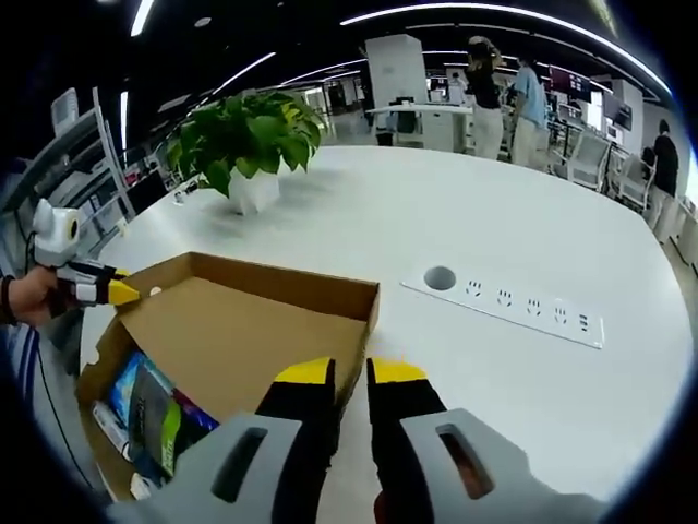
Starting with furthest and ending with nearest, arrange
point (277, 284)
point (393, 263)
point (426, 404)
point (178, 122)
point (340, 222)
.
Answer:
point (178, 122) → point (340, 222) → point (393, 263) → point (277, 284) → point (426, 404)

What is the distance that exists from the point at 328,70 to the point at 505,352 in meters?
6.237

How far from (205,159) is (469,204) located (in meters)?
0.532

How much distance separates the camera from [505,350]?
0.178m

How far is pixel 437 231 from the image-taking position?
34.0 cm

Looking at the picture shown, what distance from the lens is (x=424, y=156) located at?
25.33 inches

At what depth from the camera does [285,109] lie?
389 mm

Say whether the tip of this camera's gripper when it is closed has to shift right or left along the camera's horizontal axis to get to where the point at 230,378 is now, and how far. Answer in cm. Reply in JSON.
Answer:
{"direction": "left", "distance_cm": 10.3}

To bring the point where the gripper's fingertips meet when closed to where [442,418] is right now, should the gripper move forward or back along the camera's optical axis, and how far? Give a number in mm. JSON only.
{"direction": "back", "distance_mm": 74}

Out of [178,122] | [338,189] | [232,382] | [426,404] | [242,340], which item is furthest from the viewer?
[178,122]

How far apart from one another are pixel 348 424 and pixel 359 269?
0.638 ft

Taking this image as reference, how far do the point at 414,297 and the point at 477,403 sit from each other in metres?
0.139

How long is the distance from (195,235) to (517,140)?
2795 millimetres

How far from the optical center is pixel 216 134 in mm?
342

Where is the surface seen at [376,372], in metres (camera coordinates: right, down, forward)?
(0.011, 0.049, 0.089)

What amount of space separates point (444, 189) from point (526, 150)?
7.726 ft

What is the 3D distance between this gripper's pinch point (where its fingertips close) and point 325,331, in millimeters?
86

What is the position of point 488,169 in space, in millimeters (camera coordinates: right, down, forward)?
(381, -244, 517)

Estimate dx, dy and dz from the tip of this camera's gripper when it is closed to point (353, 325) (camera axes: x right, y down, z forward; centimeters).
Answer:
(-0.7, 1.0, 8.9)

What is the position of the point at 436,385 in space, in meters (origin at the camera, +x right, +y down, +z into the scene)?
(0.078, 0.114, 0.172)

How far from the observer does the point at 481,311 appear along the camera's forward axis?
0.220 meters

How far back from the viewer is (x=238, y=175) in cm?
42.9

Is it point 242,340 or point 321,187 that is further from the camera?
point 321,187

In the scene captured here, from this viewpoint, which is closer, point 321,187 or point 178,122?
point 321,187

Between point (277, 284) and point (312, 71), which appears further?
point (312, 71)

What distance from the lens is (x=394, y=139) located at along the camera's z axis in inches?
147.40

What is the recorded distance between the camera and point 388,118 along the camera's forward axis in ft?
12.009
